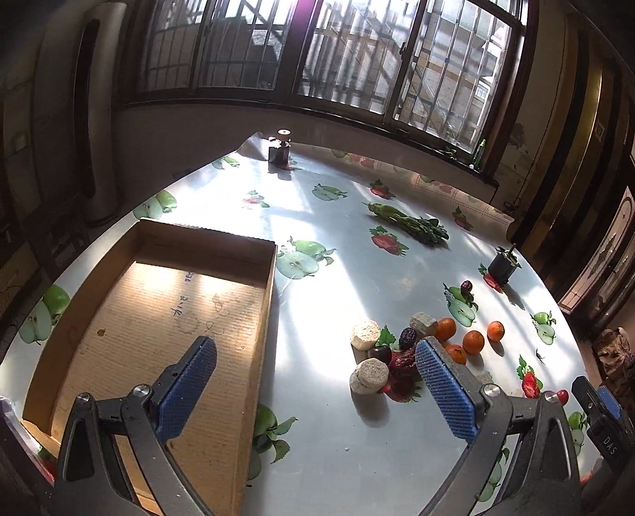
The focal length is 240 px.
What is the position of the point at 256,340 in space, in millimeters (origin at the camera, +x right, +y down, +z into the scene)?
(-59, 72, 227)

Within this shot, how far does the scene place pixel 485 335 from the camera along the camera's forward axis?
0.992 ft

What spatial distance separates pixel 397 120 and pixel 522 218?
1005 millimetres

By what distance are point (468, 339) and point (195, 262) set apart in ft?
1.21

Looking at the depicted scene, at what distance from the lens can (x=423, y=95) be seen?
3.377 feet

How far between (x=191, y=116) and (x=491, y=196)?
6.316 ft

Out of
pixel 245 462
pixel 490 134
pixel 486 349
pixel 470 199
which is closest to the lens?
pixel 245 462

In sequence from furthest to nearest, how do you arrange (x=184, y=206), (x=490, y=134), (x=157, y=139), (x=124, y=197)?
1. (x=124, y=197)
2. (x=157, y=139)
3. (x=490, y=134)
4. (x=184, y=206)

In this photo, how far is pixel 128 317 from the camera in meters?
0.20

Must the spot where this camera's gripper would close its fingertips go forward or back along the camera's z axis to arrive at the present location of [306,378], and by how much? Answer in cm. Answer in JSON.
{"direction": "forward", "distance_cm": 8.2}

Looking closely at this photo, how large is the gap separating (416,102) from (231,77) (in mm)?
1177

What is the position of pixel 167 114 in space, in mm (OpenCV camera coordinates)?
(-976, -998, 1141)

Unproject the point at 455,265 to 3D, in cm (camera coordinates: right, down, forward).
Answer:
(28.1, -0.4, 43.5)

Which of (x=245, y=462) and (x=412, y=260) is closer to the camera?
(x=245, y=462)

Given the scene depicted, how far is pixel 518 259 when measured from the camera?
20.63 inches

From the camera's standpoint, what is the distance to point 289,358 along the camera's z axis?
0.22 m

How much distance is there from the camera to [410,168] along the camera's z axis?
119.8 cm

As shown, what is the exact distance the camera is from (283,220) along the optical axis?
40.6cm

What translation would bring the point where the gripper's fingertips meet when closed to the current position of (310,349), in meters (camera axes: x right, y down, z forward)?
(-0.005, 0.048, 0.107)

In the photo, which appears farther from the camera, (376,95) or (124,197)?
(124,197)

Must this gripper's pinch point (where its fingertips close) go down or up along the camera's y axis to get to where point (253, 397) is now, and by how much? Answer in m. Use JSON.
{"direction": "down", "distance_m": 0.062}

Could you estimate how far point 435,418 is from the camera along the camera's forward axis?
196mm

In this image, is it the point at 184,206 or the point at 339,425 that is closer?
the point at 339,425

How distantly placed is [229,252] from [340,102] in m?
1.30

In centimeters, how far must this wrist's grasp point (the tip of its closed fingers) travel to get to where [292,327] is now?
12.8

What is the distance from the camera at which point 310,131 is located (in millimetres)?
1167

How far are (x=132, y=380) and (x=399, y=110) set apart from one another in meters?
1.52
